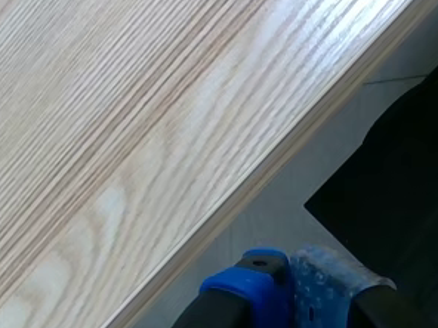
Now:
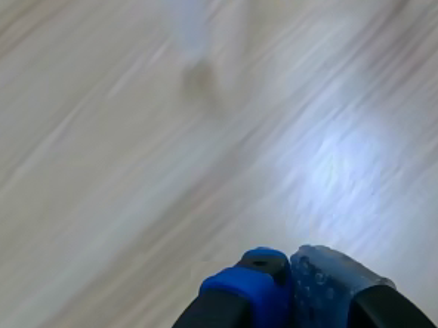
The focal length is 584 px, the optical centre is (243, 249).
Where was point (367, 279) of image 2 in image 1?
on the gripper
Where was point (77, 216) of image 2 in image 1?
out of view
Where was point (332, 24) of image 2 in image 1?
out of view
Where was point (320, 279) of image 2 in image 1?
on the gripper
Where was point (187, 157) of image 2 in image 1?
out of view
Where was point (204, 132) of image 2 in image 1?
out of view
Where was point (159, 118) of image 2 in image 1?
out of view
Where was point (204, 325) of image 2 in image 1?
on the gripper
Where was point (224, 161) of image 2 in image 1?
out of view
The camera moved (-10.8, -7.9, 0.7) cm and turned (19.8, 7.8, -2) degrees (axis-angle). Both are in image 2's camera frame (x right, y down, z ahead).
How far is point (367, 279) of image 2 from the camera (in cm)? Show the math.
Match in image 1: it moves with the camera, so can't triangulate
Estimated depth ≈ 10.0 cm
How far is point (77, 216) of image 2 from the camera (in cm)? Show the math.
Match in image 1: out of view, so can't triangulate
Estimated depth ≈ 27.7 cm
